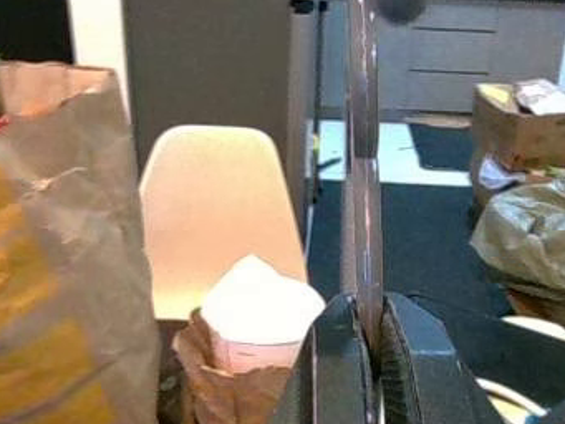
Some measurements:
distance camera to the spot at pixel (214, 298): 19 inches.
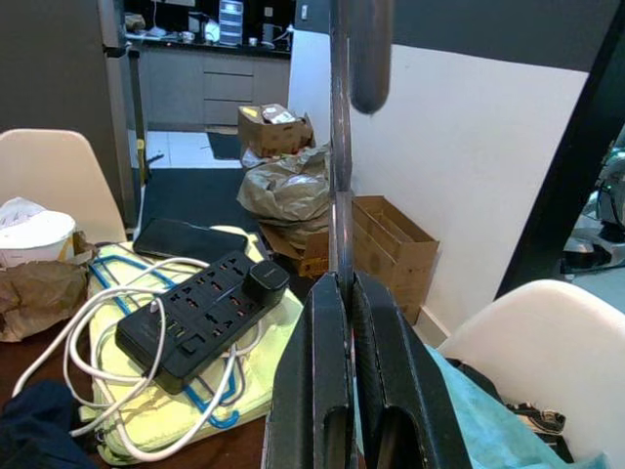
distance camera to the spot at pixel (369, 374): 3 inches.
